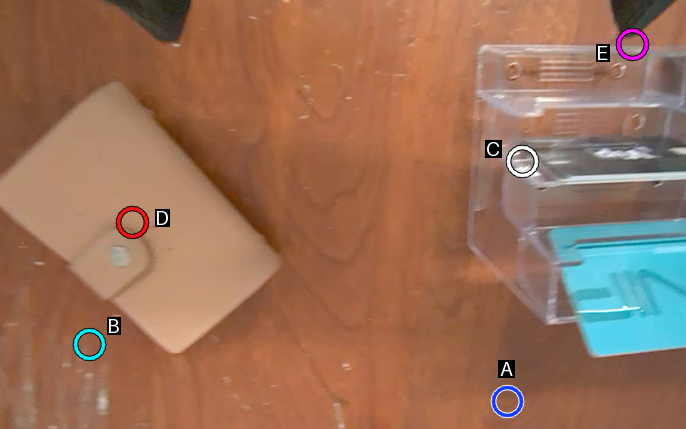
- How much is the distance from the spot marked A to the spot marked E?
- ~0.222 m
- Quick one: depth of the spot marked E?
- ~0.230 m
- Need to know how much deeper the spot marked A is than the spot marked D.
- ~0.062 m
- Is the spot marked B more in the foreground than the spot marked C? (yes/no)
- No
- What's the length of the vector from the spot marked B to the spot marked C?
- ~0.250 m
